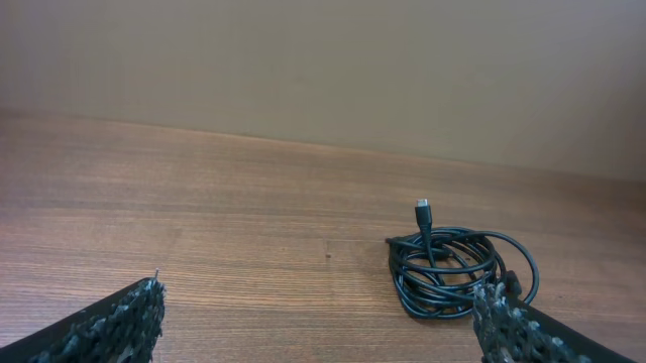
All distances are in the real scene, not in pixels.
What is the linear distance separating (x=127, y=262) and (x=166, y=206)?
9.4 cm

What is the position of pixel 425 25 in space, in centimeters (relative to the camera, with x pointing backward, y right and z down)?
(-54.7, 17.1, -26.4)

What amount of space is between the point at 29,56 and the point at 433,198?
685 millimetres

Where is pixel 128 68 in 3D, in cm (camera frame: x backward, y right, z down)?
(-54.4, -32.7, -19.2)

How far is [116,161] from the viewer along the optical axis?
0.455m

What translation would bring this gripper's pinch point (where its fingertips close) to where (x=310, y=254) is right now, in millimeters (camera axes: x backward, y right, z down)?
(-264, -14, 45)

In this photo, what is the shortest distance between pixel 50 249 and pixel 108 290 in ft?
0.272

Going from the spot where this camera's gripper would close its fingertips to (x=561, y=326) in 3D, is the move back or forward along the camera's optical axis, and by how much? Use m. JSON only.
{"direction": "back", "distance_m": 0.027}

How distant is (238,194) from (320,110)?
25.1 cm

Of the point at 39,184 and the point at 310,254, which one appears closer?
the point at 310,254

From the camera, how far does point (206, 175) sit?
0.461 meters

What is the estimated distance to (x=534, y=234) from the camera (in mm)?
476

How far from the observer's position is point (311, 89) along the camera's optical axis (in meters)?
0.587

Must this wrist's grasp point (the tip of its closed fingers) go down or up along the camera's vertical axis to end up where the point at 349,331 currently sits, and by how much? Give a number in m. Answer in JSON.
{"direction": "down", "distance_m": 0.096}

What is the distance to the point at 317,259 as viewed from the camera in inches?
13.97

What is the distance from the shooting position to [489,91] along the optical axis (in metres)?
0.614

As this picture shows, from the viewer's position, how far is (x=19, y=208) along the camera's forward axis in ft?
1.130

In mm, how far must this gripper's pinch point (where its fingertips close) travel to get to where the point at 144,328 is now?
47

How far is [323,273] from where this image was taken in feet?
1.111

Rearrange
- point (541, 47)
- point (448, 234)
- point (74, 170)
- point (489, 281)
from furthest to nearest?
point (541, 47) > point (74, 170) > point (448, 234) > point (489, 281)

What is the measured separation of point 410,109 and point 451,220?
0.806 ft

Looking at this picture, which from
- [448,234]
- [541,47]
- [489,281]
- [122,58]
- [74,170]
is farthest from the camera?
[541,47]

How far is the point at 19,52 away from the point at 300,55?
1.465 ft

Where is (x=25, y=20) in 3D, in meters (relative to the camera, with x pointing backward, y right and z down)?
(-0.499, -0.457, -0.249)

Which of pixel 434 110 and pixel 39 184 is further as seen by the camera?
pixel 434 110

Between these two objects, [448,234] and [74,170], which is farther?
[74,170]

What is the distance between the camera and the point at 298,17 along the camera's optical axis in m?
0.529
